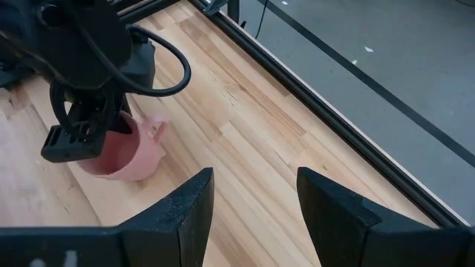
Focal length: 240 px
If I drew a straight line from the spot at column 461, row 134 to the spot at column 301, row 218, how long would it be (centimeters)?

166.0

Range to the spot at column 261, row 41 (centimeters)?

169.5

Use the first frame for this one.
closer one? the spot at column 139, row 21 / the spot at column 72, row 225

spot at column 72, row 225

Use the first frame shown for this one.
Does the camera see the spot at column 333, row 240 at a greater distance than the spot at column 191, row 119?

nope

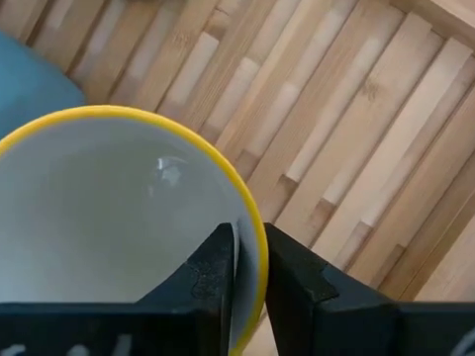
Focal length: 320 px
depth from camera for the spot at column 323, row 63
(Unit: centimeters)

18.4

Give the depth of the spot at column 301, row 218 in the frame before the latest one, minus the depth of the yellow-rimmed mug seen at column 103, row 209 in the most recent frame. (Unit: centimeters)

24.2

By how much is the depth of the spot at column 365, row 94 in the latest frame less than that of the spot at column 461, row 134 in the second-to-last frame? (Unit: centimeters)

125.5

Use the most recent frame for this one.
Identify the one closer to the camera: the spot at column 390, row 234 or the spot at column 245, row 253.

spot at column 245, row 253

